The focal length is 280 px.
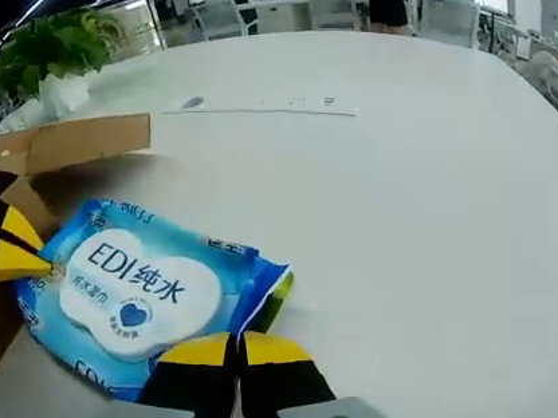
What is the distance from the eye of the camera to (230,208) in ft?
0.744

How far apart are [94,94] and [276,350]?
85.1 centimetres

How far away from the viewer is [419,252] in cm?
17.6

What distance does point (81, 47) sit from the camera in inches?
17.98

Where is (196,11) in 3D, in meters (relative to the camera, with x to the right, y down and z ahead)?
(-0.766, -2.074, 2.324)

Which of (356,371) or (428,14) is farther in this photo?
(428,14)

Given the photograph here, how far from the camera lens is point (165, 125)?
1.204ft

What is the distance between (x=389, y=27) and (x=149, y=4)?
5.146 m

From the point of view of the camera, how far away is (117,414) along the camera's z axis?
0.156 ft

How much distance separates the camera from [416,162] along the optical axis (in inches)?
9.62

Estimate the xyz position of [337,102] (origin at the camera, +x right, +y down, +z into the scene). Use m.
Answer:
(0.080, -0.139, 0.349)

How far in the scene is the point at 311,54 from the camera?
549mm

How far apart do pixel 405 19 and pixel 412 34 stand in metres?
0.351

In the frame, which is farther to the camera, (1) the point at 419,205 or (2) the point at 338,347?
(1) the point at 419,205

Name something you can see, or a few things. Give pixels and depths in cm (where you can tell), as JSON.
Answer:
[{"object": "pack", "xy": [138, 292], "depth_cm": 13.2}, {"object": "potted plant", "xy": [50, 47], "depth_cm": 41.0}, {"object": "long cable strip", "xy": [272, 110]}, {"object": "table", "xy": [447, 201], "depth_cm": 20.5}, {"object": "open cardboard shoe box", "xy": [58, 148], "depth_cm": 17.0}]

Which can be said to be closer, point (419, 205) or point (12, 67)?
point (419, 205)

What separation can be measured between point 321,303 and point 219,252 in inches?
2.64

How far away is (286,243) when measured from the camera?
0.642 ft
